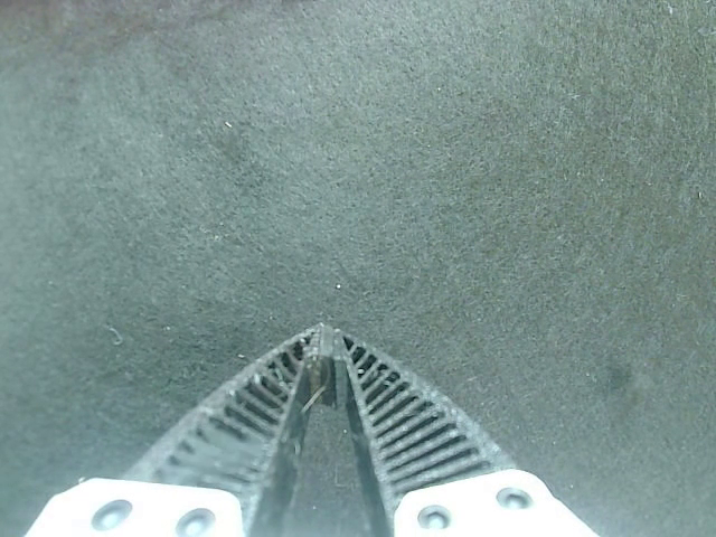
Prompt: depth from camera for point x=685, y=453
A) 4.4in B) 10.2in C) 2.9in D) 6.7in
Response: D

Prompt: Which would the camera see as farther away: point x=624, y=234 or point x=189, y=385?
A) point x=624, y=234 B) point x=189, y=385
Response: A

Prompt: Looking at this photo, what's the depth of point x=634, y=253?
A) 3.4in B) 7.3in C) 16.1in
Response: B

Prompt: Compute the norm of the vector from point x=391, y=330 to point x=624, y=234.
A) 3.8in B) 6.4in
Response: A

Prompt: distance camera point x=137, y=56
A) 6.5in B) 3.9in C) 17.7in D) 10.7in
Response: A

Prompt: Next, the distance between point x=338, y=88 and point x=189, y=385.
A) 7.7in B) 1.3in C) 2.3in D) 4.3in
Response: D

